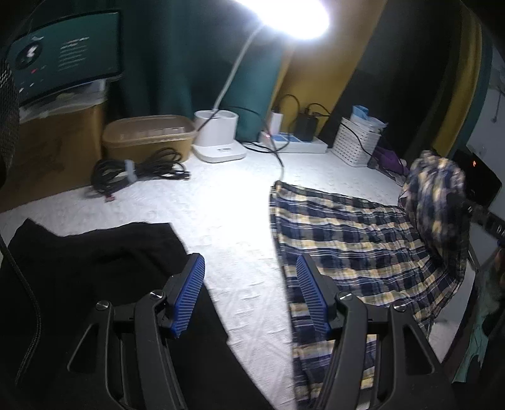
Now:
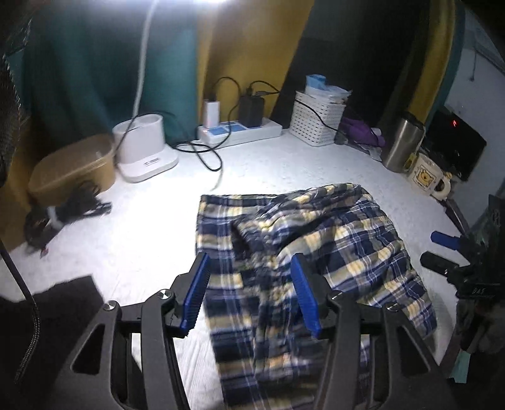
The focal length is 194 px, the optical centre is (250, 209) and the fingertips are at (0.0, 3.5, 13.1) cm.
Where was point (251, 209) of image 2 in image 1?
[313, 198]
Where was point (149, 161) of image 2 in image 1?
[222, 149]
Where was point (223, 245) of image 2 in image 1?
[294, 219]
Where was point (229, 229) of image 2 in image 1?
[298, 209]
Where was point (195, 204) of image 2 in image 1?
[265, 189]
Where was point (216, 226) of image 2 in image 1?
[287, 205]
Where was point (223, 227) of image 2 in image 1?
[293, 207]
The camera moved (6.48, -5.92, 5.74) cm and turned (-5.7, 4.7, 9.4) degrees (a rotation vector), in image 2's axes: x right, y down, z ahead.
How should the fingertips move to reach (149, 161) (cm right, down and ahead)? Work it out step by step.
In image 1: (222, 149)
Lens distortion: too large to triangulate
Depth ≈ 28.9 cm
Right of the camera ≈ -17.1 cm
Down from the camera ≈ -8.0 cm
Offset = (right, down, depth) − fingertips = (-17.1, -8.0, 28.9) − (0.0, 3.5, 13.1) = (-17.1, -11.5, 15.8) cm
Between the fingers? no
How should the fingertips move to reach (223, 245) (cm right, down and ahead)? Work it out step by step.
In image 1: (294, 219)
Lens distortion: small
Without the rotation = (294, 219) rotated by (5.7, -4.7, -9.4) degrees = (277, 194)
Disparity in x = 277 − 223 = 54 px
Pixels from centre = 277 − 250 = 27 px
Depth = (focal length × move right − pixels from centre × move ahead) / disparity = (194 × 6.48 − 27 × 5.74) / 54 = (1257.12 − 154.98) / 54 = 1102.14 / 54 = 20.4 cm
Right of the camera = (x − centre x) × depth / focal length = (223 − 250) × 20.4 / 194 = -2.8 cm
Down from the camera = (y − centre y) × depth / focal length = (245 − 209) × 20.4 / 194 = 3.8 cm
Offset = (right, down, depth) − fingertips = (-2.8, 3.8, 20.4) − (0.0, 3.5, 13.1) = (-2.8, 0.3, 7.3) cm
Between the fingers? no
